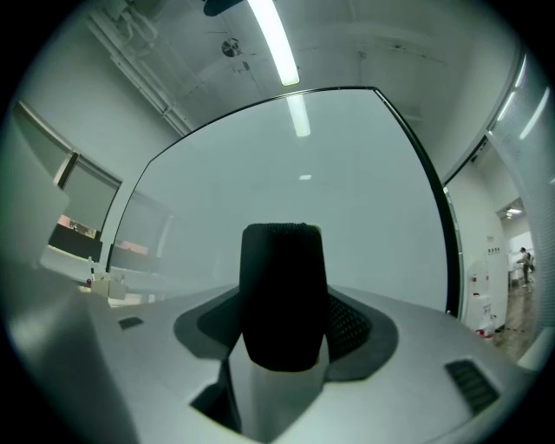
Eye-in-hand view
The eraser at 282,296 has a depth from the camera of 72 millimetres.
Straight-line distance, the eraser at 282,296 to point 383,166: 186 millimetres.
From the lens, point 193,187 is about 238 millimetres away.
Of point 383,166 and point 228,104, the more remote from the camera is point 228,104.
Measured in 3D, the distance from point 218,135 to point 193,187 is 176 millimetres.
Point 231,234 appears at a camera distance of 167 millimetres.
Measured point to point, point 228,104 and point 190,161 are 2310 millimetres apart.
